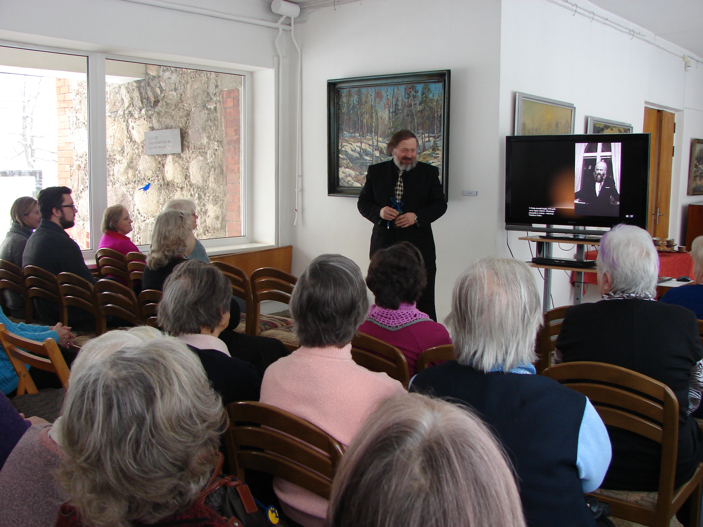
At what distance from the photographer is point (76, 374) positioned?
3.68 ft

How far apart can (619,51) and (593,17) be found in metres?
0.84

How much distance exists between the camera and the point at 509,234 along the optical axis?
5.02 metres

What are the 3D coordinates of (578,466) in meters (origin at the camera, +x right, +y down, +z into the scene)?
(0.49, 0.43, 1.25)

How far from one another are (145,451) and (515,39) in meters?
4.65

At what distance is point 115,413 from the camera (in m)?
0.98

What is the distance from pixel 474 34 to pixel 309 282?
3716mm

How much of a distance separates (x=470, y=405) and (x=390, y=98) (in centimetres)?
437

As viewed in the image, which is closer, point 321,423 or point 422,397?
point 422,397

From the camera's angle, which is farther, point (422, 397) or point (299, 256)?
point (299, 256)

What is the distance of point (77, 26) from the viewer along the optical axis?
450 centimetres

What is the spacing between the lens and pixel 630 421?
1.70 meters

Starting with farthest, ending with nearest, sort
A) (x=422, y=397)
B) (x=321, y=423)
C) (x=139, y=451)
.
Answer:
1. (x=321, y=423)
2. (x=139, y=451)
3. (x=422, y=397)

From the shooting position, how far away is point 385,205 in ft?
15.1

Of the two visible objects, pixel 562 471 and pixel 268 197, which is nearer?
pixel 562 471

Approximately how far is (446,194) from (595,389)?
3454 millimetres

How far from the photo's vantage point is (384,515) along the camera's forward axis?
61 cm

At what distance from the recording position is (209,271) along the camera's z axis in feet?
6.79

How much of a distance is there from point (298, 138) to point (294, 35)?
103 cm

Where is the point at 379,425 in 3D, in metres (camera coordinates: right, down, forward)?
(0.03, 0.18, 0.65)

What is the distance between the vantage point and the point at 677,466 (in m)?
1.83

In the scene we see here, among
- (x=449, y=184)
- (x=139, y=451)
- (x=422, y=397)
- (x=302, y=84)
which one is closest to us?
(x=422, y=397)

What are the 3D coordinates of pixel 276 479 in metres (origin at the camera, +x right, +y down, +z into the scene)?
(-0.20, 0.58, 1.58)
